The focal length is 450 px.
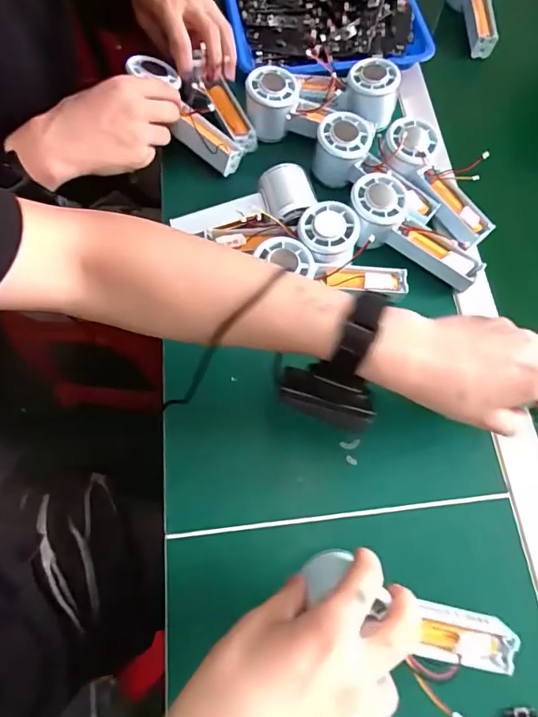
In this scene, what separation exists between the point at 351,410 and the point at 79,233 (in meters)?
0.21

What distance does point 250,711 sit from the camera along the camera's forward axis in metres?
0.22

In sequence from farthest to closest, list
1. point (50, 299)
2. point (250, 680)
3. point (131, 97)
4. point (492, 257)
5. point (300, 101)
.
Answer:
1. point (492, 257)
2. point (300, 101)
3. point (131, 97)
4. point (50, 299)
5. point (250, 680)

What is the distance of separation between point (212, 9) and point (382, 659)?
24.39 inches

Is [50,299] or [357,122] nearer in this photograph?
[50,299]

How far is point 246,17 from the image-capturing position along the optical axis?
591 millimetres

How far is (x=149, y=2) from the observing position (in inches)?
18.37

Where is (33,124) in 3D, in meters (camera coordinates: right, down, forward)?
(-0.213, -0.216, 0.419)

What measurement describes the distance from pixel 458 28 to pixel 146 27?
45.3 cm

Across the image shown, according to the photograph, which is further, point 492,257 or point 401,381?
point 492,257

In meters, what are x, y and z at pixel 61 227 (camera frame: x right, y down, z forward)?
(-0.129, -0.084, 0.290)

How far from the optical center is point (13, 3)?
1.522 feet

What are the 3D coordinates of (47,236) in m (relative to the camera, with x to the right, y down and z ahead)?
(-0.133, -0.076, 0.281)

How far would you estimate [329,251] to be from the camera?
0.41 m

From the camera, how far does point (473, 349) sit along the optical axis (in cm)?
30.2

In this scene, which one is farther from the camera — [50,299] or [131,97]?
[131,97]

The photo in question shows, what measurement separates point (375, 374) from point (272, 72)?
38.8 centimetres

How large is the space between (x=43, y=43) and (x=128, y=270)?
0.39m

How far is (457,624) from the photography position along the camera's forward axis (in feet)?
1.01

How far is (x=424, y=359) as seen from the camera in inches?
11.72

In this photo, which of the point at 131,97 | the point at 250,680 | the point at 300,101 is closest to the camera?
the point at 250,680

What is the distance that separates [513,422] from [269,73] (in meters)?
0.44

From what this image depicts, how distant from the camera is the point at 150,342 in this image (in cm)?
83.3
